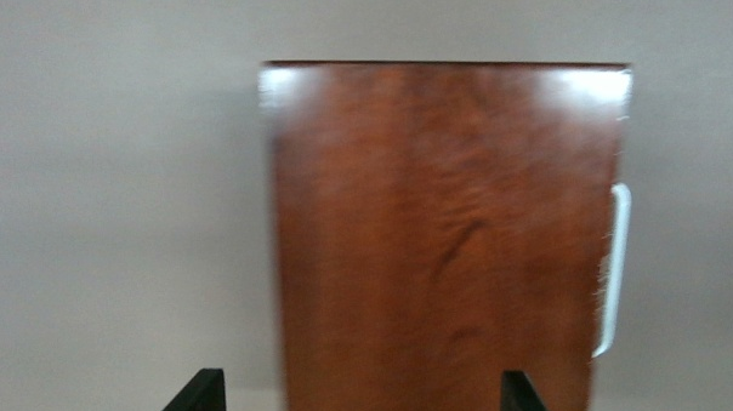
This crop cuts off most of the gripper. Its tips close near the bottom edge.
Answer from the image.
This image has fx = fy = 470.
The lateral offset of the box seen at <443, 262> from the gripper fingertips is 4.9 cm to the right.
To bring the jaws onto the box seen at <443, 262> vertically in the wrist view, the gripper should travel 1.0 cm up.
